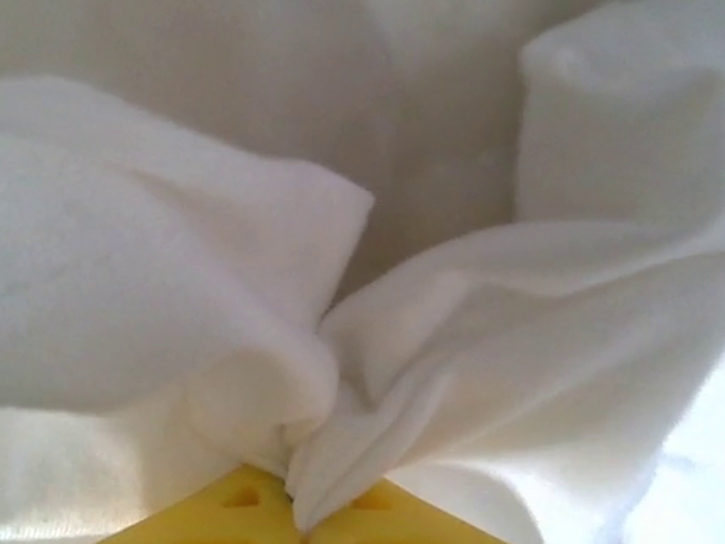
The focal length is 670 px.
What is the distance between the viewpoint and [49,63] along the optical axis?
0.07 metres

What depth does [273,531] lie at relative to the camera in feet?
0.24

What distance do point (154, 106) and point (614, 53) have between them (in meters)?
0.05

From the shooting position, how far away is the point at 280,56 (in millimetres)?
71

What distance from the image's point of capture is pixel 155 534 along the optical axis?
7.0cm

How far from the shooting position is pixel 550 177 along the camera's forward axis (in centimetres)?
8.3

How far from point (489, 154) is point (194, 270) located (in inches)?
1.53

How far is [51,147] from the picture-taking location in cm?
6.6

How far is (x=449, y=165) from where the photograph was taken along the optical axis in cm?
8.4

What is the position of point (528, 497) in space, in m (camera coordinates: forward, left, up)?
(0.099, -0.024, -0.033)

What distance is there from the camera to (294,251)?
78 mm

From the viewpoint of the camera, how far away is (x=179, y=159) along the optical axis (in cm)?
6.9

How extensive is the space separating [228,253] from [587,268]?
0.04 m

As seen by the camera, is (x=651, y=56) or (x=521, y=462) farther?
(x=521, y=462)

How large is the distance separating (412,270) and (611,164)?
0.086ft

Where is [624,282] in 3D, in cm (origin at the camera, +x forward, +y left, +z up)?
(8.4, -3.2, -0.1)

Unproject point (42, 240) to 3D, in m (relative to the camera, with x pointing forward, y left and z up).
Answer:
(0.070, 0.035, 0.003)

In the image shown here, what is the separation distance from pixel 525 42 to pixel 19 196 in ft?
0.19

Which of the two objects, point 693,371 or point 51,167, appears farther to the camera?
point 693,371
